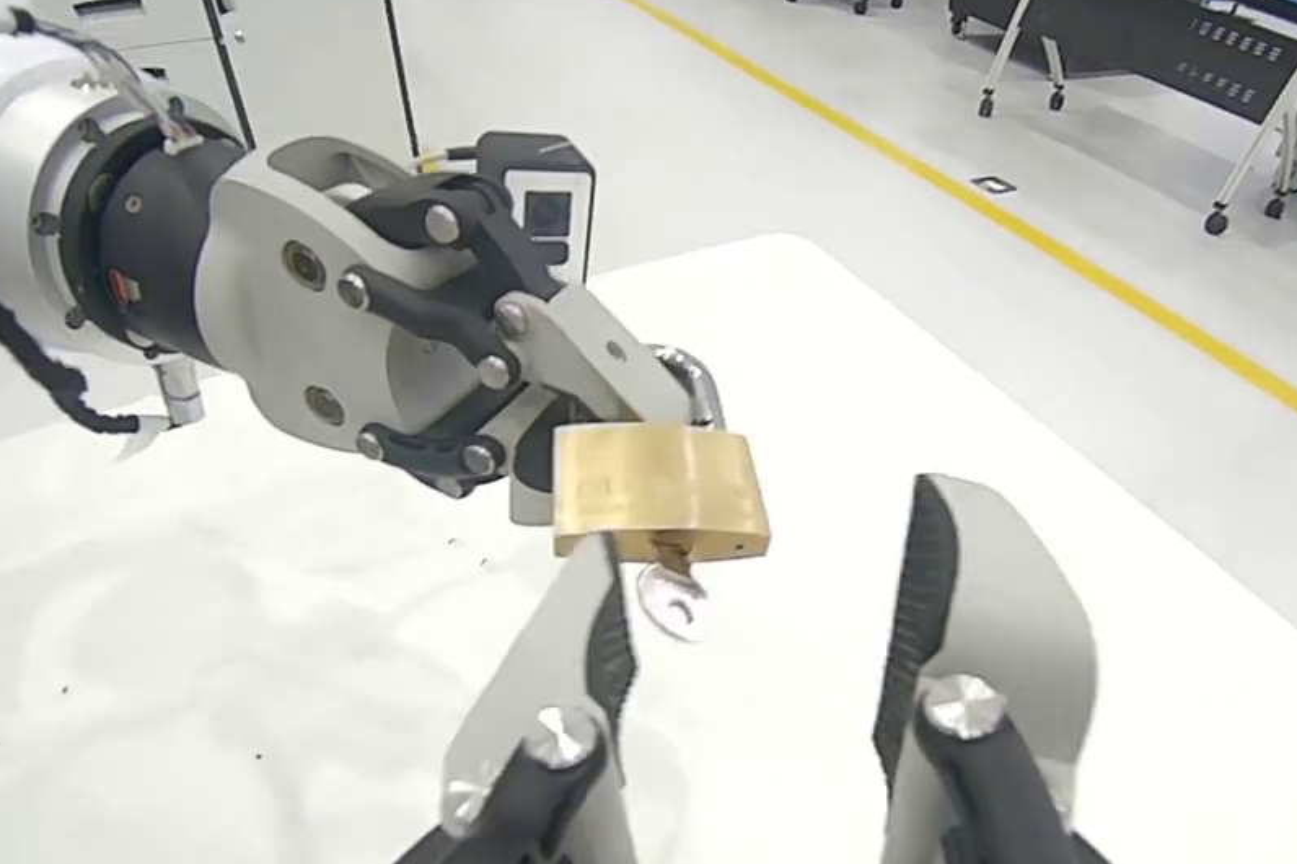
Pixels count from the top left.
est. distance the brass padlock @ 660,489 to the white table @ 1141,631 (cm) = 31.2
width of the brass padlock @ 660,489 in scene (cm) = 3.3
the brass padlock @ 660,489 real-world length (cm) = 4.8
